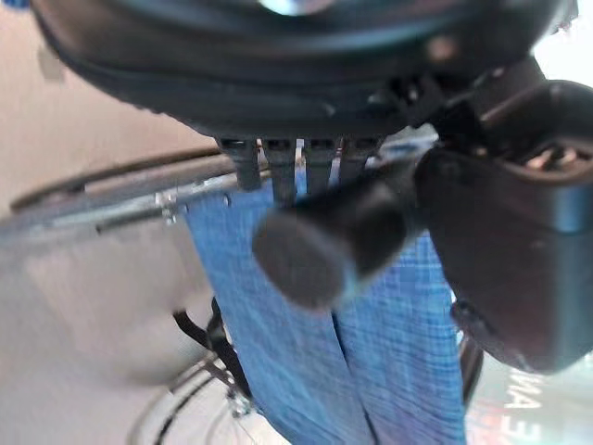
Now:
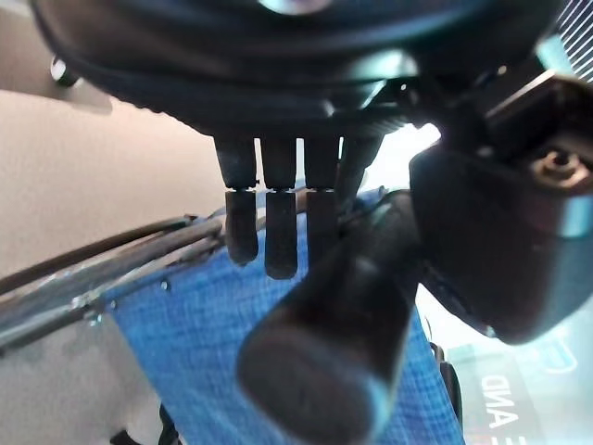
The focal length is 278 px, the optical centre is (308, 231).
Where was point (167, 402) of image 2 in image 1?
[217, 295]
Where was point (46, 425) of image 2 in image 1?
[129, 293]
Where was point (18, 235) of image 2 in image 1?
[117, 135]
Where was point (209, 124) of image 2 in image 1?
on the gripper
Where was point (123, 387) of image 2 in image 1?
[188, 278]
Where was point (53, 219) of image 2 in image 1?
[144, 125]
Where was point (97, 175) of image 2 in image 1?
hidden
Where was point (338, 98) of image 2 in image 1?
on the gripper
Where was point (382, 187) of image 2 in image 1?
hidden
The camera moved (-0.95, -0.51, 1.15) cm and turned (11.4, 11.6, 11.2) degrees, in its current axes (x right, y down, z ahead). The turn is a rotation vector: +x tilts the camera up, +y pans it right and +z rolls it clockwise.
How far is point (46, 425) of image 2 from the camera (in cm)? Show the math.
Match in image 1: (129, 293)
Lens distortion: small
Without the rotation = (129, 293) rotated by (-11.4, -11.6, -11.2) degrees = (41, 423)
Shift in x = 41 − 46 = -5 px, too small to triangulate
Depth ≈ 47.5 cm
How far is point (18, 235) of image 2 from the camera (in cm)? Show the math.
Match in image 1: (117, 135)
Lens distortion: small
Without the rotation = (117, 135) rotated by (-11.4, -11.6, -11.2) degrees = (17, 231)
Shift in y = 231 − 235 = -4 px, too small to triangulate
Depth ≈ 51.3 cm
